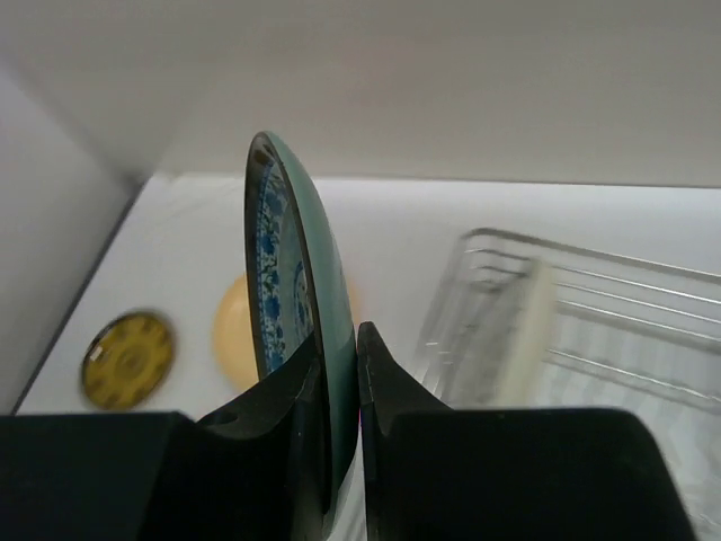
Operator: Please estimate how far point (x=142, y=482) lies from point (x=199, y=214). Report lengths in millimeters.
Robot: 747 mm.
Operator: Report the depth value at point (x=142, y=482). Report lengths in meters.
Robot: 0.031 m.
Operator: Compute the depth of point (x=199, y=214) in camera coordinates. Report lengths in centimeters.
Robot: 72.5 cm.
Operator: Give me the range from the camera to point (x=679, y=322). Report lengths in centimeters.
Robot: 46.7 cm.
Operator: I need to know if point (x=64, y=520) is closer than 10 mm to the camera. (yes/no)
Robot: No.
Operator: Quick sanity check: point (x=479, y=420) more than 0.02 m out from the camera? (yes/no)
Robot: Yes.
